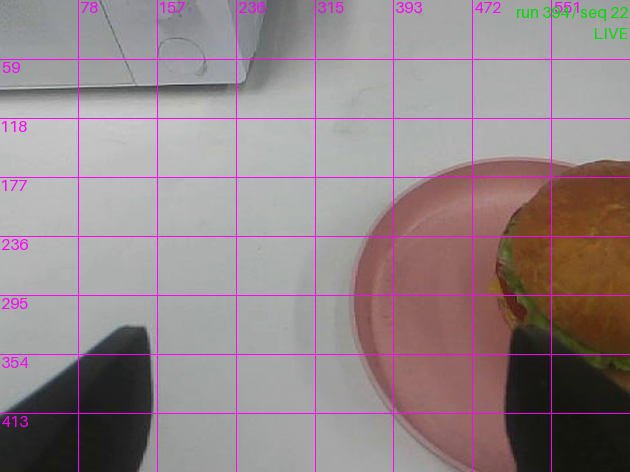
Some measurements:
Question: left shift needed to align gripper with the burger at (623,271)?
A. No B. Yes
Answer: A. No

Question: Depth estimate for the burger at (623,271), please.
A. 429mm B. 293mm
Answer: B. 293mm

